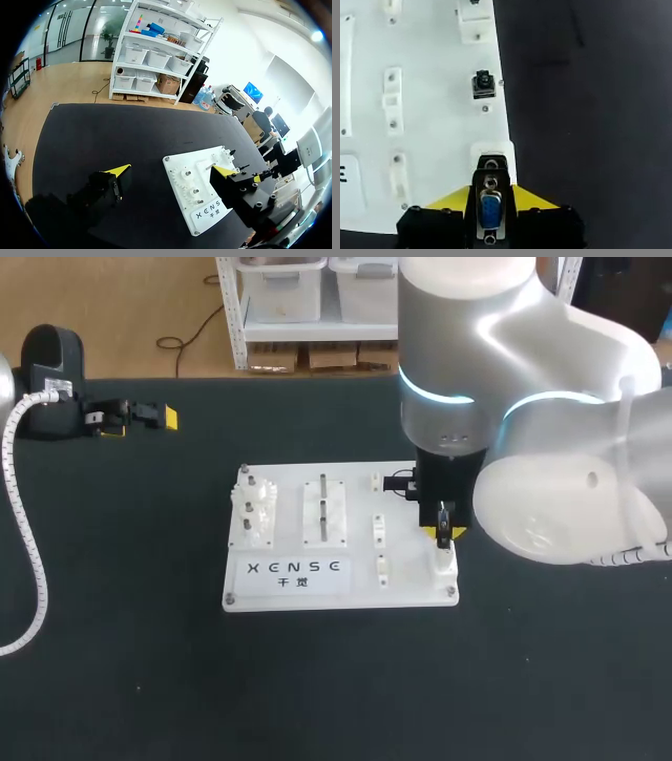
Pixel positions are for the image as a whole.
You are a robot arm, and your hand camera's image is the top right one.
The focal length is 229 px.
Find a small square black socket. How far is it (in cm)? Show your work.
Location: (483, 83)
Endpoints: (482, 70), (484, 96)
Size in pixels = √((484 − 482)² + (96 − 70)²) = 26 px
Actual size ≈ 2.0 cm
Depth = focal length × actual size / size in pixels = 229 × 2.0 / 26 = 17.6 cm
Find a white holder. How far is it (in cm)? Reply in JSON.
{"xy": [476, 27], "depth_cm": 18.0}
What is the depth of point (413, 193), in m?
0.17
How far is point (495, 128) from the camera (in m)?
0.18
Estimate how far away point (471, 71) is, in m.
0.19
